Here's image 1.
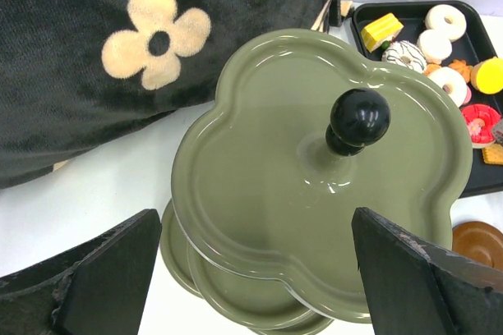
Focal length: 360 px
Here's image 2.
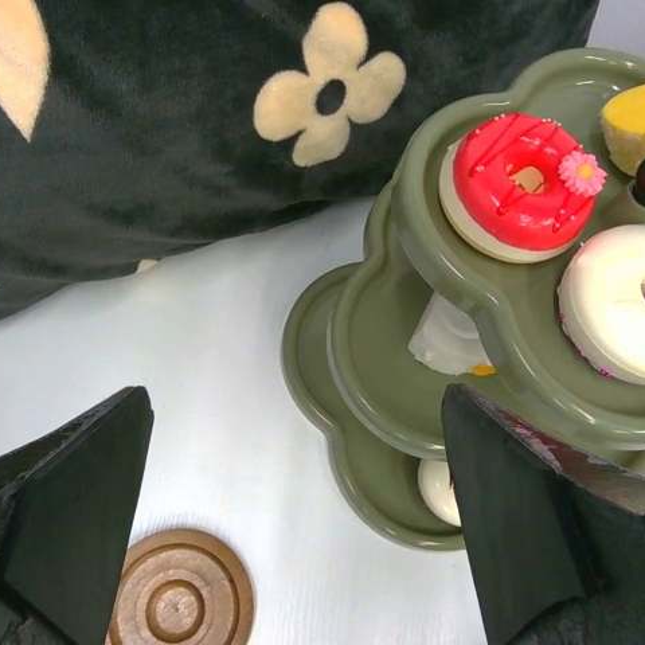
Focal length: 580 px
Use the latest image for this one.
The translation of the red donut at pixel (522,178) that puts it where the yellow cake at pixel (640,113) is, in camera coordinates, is 2.3 inches right, 1.3 inches up and 0.4 inches forward.
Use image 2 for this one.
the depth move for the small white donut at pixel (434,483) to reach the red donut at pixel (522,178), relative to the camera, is closer
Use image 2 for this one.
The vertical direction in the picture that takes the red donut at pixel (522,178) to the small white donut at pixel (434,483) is down.
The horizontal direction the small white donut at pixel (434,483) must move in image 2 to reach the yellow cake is right.
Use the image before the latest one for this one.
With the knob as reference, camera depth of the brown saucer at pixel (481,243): farther.
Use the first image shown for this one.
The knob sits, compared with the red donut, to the left in the photo.
